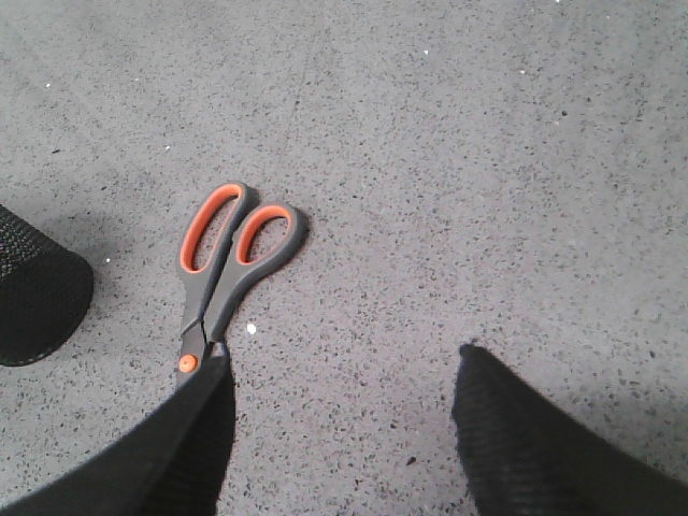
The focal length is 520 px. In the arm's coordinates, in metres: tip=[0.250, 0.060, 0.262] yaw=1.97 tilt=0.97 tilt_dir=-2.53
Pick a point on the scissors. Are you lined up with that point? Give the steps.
Scissors: pixel (216, 287)
Spot straight below the gripper: (449, 489)
Error right in the image ~ -0.118 m
Error up in the image ~ 0.114 m
Image right, in the arm's axes = (cos(yaw), sin(yaw)) = (cos(1.97), sin(1.97)) = (-0.389, 0.921)
Image up, in the arm's axes = (-sin(yaw), cos(yaw)) = (-0.921, -0.389)
Move = error right * image right + error up * image up = -0.118 * (-0.389, 0.921) + 0.114 * (-0.921, -0.389) = (-0.059, -0.153) m
Target = tip + move = (0.250, 0.060) + (-0.059, -0.153) = (0.191, -0.093) m
Length of the move = sqrt((-0.059)**2 + (-0.153)**2) = 0.164 m
Lined up (within 0.02 m)? 0.164 >= 0.02, so no
